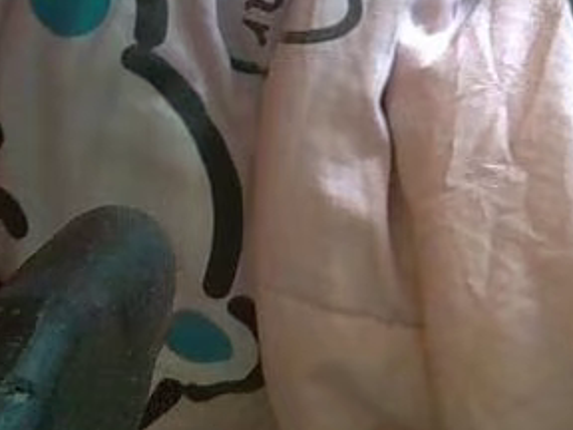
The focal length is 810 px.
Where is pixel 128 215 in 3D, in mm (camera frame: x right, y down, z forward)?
(-19, 0, 101)

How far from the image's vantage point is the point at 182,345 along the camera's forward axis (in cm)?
32.1

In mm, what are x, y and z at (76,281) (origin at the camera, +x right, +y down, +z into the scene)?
(-20, 6, 80)

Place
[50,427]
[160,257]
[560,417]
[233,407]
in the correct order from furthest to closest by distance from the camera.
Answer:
[233,407] > [560,417] > [160,257] > [50,427]

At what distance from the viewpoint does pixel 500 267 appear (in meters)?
0.248

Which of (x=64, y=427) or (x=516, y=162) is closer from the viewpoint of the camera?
(x=64, y=427)

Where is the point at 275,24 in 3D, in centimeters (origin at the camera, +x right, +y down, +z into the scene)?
(-0.4, -6.6, 27.7)

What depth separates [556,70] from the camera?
0.268 meters

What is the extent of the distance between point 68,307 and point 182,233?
0.733ft

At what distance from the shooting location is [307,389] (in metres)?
0.288

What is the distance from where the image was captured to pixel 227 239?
292mm

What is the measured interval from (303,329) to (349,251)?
0.033 m

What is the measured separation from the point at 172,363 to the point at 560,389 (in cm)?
15.8

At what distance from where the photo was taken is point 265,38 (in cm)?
27.8

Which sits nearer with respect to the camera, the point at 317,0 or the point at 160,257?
the point at 160,257

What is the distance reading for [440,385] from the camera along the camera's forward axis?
0.259 meters

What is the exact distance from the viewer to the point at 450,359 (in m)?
0.255

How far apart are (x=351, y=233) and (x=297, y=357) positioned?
5.1 centimetres

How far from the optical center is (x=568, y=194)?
0.248 meters

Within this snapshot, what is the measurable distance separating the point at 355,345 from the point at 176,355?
8.7cm

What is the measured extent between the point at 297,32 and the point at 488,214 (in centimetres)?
8.9

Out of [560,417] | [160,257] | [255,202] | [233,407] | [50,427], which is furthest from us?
[233,407]

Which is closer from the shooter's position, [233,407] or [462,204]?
[462,204]
